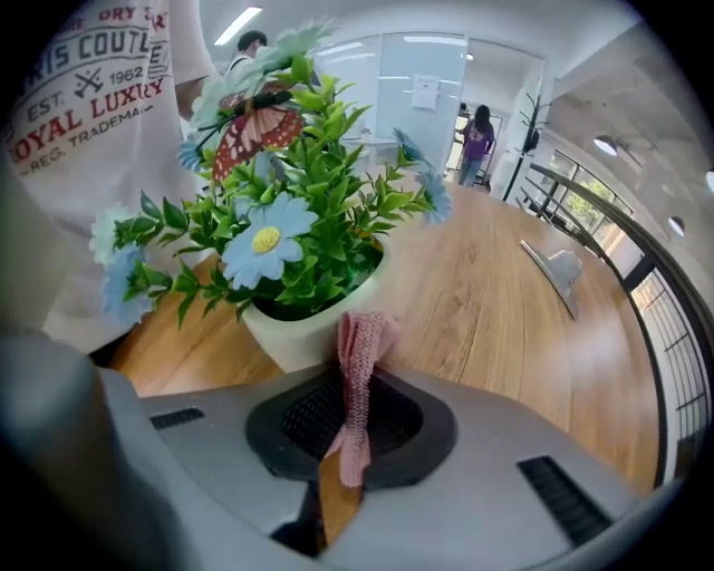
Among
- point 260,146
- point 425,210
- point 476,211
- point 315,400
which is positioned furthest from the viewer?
point 476,211

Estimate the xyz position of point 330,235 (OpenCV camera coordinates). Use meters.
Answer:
(-0.013, -0.021, 0.077)

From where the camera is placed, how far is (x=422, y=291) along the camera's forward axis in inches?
7.21

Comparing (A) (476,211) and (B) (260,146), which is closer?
(B) (260,146)

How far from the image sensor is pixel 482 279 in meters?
0.196

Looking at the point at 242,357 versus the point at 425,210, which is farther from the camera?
the point at 242,357

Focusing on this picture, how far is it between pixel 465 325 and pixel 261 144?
0.203 meters

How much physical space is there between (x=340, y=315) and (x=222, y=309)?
168mm

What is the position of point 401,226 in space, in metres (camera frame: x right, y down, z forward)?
(0.073, -0.092, 0.278)

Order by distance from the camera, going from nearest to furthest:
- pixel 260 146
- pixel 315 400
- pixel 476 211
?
1. pixel 260 146
2. pixel 315 400
3. pixel 476 211

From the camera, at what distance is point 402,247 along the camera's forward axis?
23.8 centimetres

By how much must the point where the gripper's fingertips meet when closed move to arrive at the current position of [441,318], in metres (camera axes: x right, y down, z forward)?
(0.091, -0.015, 0.053)

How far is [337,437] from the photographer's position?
0.267 feet

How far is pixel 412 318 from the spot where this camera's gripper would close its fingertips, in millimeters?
83

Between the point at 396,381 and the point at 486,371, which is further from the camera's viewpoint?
the point at 486,371

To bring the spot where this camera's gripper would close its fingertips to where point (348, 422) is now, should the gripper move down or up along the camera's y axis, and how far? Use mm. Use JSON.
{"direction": "down", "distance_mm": 32}

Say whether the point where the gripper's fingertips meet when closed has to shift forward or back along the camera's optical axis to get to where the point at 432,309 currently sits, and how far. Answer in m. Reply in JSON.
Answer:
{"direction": "forward", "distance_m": 0.061}

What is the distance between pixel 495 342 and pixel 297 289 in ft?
0.620

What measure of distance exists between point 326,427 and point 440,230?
30.6 centimetres

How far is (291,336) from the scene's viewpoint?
0.078 m

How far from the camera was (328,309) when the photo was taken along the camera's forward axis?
0.283ft

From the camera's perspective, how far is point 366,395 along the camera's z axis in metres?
0.085

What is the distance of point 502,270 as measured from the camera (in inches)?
8.18

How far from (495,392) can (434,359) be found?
67 millimetres

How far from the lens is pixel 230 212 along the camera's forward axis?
0.066 metres

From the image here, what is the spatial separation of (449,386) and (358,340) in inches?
2.00

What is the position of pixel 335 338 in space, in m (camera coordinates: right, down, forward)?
(-0.013, 0.032, 0.090)
